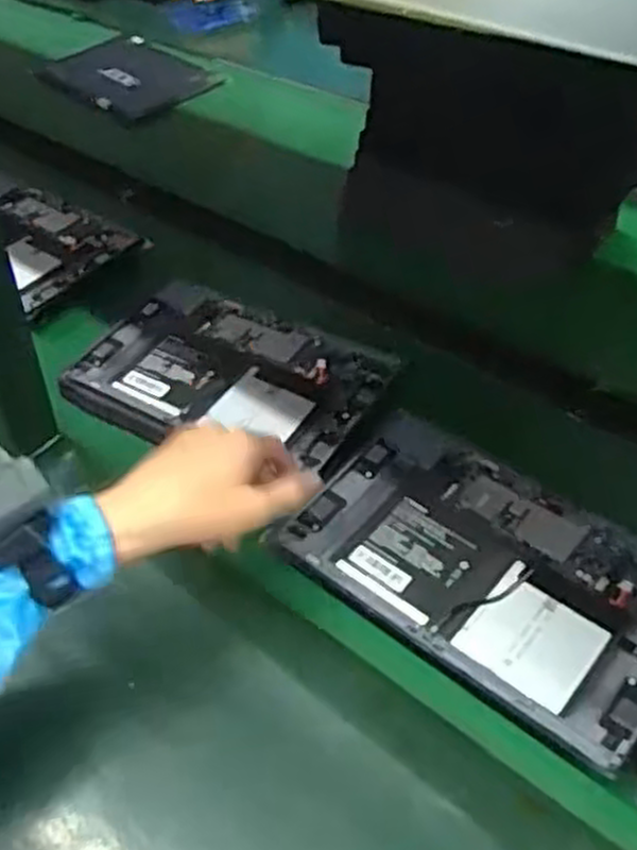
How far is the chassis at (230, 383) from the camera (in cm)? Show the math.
Opposite edges: (58, 385), (399, 361)
Physical size: about 30.3 cm
Size in the image = sqrt((399 - 58)^2 + (385 - 361)^2) = 342 px
Focal length: about 840 px
Depth = focal length * physical size / size in the image = 840 * 30.3 / 342 = 74.4 cm
